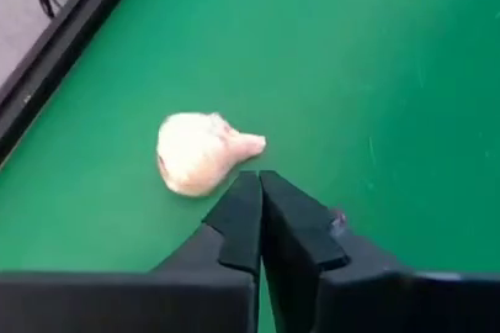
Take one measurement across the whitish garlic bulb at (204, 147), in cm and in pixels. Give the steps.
Actual size ≈ 4.4 cm
Endpoints: (178, 113), (226, 175)
Size in the image = √((226 − 178)² + (175 − 113)²) = 78 px
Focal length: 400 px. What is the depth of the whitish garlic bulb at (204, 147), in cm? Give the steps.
Distance = focal length × actual size / size in the image = 400 × 4.4 / 78 = 22.6 cm
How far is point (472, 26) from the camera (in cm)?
27.9
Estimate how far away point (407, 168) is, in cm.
24.9
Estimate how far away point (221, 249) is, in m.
0.06
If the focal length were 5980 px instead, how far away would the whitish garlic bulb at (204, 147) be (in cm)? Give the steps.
Distance = focal length × actual size / size in the image = 5980 × 4.4 / 78 = 337.3 cm
